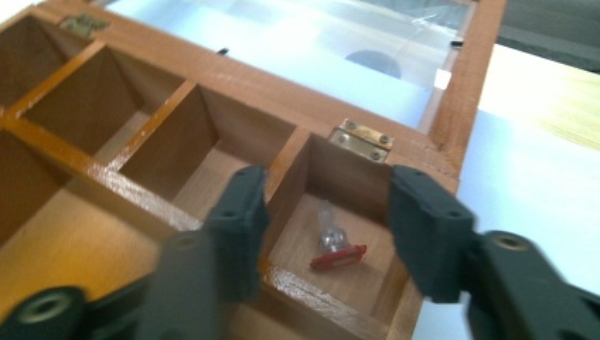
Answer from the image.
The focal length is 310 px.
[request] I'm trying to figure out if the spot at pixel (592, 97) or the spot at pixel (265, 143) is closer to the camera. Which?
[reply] the spot at pixel (265, 143)
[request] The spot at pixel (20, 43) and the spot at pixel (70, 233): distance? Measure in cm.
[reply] 12.0 cm
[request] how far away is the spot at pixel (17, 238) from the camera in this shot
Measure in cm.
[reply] 16.3 cm
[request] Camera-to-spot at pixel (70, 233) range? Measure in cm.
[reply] 16.4 cm
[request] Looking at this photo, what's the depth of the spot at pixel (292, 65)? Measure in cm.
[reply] 22.3 cm
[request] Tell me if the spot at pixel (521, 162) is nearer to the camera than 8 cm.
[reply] nope
